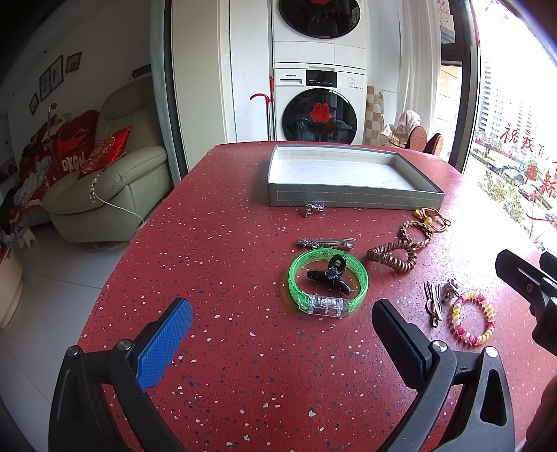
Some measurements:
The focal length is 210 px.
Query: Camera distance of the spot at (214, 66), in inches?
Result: About 30.7 inches.
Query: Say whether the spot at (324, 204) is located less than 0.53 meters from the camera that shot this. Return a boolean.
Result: True
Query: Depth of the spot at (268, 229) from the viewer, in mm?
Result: About 268 millimeters.
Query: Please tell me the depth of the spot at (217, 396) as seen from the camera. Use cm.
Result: About 11.8 centimeters.
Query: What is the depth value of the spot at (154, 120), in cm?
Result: About 106.3 centimeters.
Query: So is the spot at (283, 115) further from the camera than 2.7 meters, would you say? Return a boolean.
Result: False
